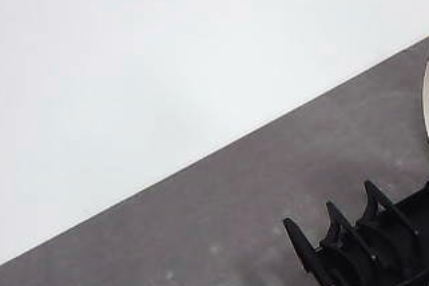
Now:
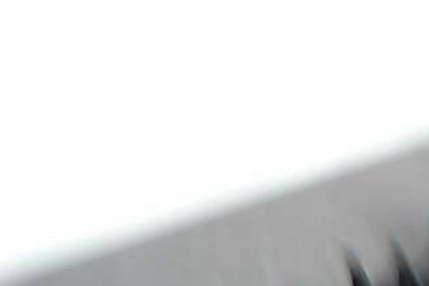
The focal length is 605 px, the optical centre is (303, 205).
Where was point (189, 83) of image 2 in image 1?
[95, 61]
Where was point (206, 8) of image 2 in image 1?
out of view
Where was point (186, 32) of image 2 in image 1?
[80, 8]
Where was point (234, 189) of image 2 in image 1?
[166, 160]
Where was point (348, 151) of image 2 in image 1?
[273, 104]
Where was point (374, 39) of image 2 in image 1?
out of view
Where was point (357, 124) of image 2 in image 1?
[277, 75]
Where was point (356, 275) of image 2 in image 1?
[292, 225]
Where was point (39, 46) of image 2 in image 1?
out of view
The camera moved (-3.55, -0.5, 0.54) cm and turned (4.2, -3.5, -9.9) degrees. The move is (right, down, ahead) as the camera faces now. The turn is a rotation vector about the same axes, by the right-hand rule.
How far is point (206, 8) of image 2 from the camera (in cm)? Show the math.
Match in image 1: out of view, so can't triangulate
Depth by eye ≈ 75.3 cm
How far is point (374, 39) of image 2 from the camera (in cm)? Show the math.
Match in image 1: out of view, so can't triangulate
Depth by eye ≈ 83.6 cm
